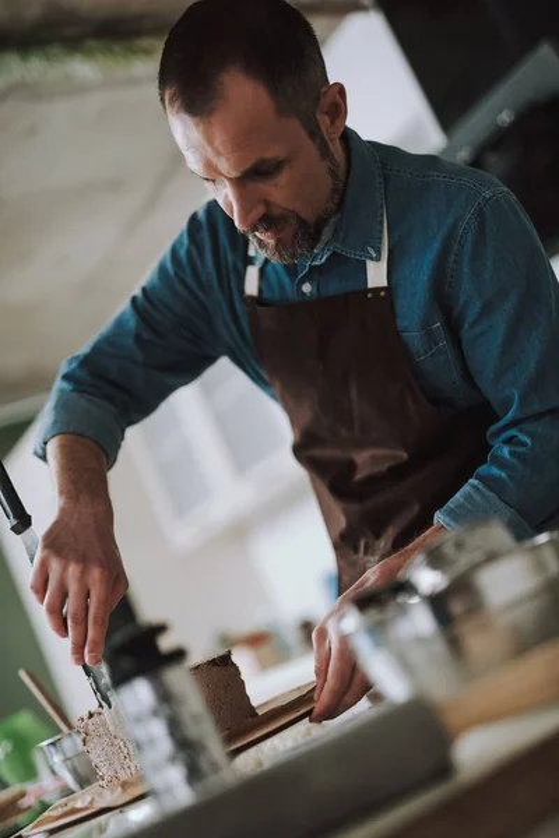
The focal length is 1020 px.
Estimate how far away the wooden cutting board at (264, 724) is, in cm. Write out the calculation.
Opposite edges: (225, 743), (314, 695)
Real size: about 12.5 cm
Size in pixels = sqrt((314 - 225)^2 + (743 - 695)^2) = 101 px
Depth = focal length * real size / size in pixels = 1020 * 12.5 / 101 = 126.2 cm
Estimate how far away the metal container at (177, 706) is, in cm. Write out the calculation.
Opposite edges: (127, 627), (198, 800)
Real size: about 13.6 cm
Size in pixels = sqrt((198 - 127)^2 + (800 - 627)^2) = 187 px
Depth = focal length * real size / size in pixels = 1020 * 13.6 / 187 = 74.2 cm
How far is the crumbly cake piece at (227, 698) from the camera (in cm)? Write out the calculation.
Opposite edges: (208, 659), (241, 728)
Real size: about 9.9 cm
Size in pixels = sqrt((241 - 208)^2 + (728 - 659)^2) = 76 px
Depth = focal length * real size / size in pixels = 1020 * 9.9 / 76 = 132.9 cm
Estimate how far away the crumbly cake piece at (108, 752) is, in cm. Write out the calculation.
Opposite edges: (92, 710), (121, 784)
Real size: about 10.1 cm
Size in pixels = sqrt((121 - 92)^2 + (784 - 710)^2) = 79 px
Depth = focal length * real size / size in pixels = 1020 * 10.1 / 79 = 130.4 cm
